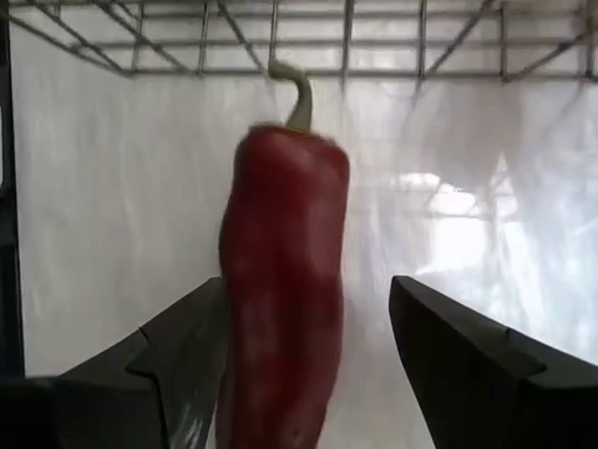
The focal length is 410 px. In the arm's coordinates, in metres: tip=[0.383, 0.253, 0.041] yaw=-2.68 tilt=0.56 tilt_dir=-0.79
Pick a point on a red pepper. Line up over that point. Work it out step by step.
Red pepper: pixel (283, 226)
Spot straight below the gripper: (310, 295)
Gap right in the picture ~ -0.007 m
Gap up in the picture ~ 0.018 m
Picture right, in the arm's axes = (cos(yaw), sin(yaw)) = (cos(-2.68), sin(-2.68)) = (-0.895, -0.445)
Picture up, in the arm's axes = (-sin(yaw), cos(yaw)) = (0.445, -0.895)
Move = gap right * picture right + gap up * picture up = -0.007 * (-0.895, -0.445) + 0.018 * (0.445, -0.895) = (0.014, -0.013) m
Goal = tip + move = (0.383, 0.253) + (0.014, -0.013) = (0.397, 0.240) m
Distance to move = sqrt(0.014**2 + (-0.013)**2) = 0.019 m
Lined up before the move (within 0.02 m)? 0.019 < 0.02, so yes
